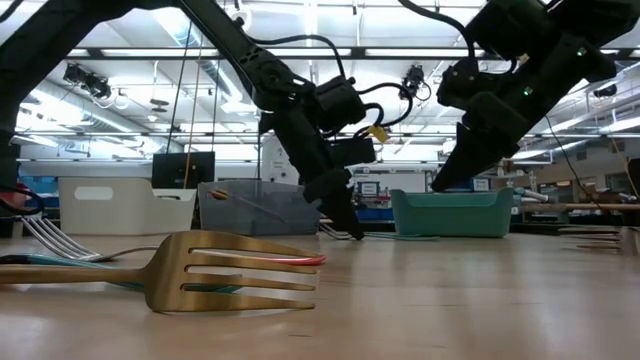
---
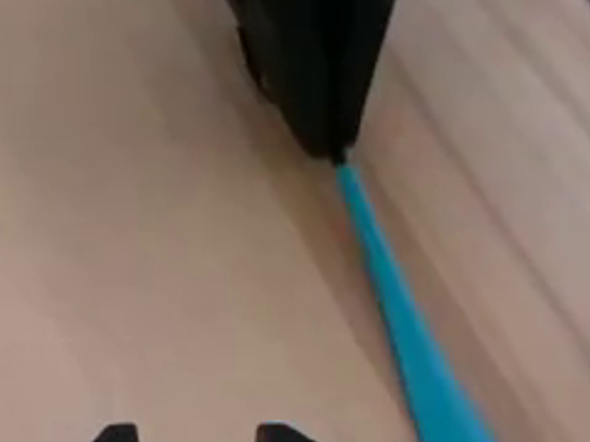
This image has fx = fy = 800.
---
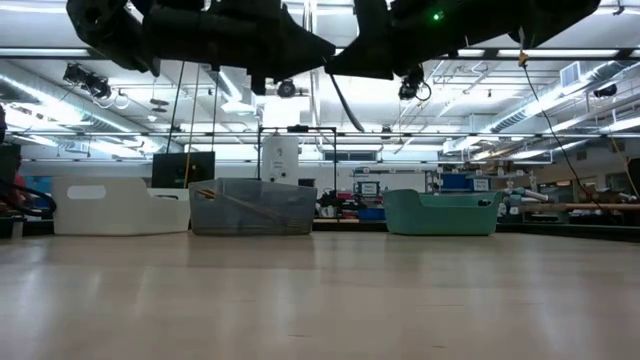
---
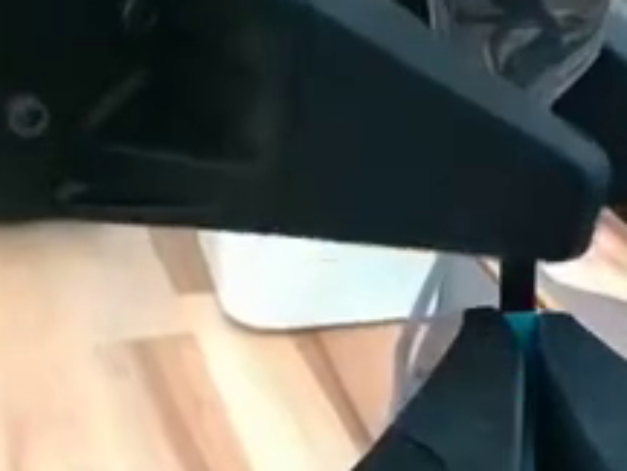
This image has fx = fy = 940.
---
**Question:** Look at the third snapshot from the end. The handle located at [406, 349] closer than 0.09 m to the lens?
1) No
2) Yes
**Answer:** 1

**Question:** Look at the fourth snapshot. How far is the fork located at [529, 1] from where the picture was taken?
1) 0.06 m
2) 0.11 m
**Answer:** 2

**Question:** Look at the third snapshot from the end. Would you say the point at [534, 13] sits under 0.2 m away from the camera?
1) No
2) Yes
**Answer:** 1

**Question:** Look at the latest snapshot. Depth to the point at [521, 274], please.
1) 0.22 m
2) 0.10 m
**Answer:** 2

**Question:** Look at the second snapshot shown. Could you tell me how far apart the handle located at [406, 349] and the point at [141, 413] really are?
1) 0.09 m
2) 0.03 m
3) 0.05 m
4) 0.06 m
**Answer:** 4

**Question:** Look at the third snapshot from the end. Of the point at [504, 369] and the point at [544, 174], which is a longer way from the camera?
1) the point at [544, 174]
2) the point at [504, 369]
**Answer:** 1

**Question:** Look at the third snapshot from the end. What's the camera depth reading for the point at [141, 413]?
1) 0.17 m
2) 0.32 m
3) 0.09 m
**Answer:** 1

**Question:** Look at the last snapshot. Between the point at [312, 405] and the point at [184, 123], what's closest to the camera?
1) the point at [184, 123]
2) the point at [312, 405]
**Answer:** 1

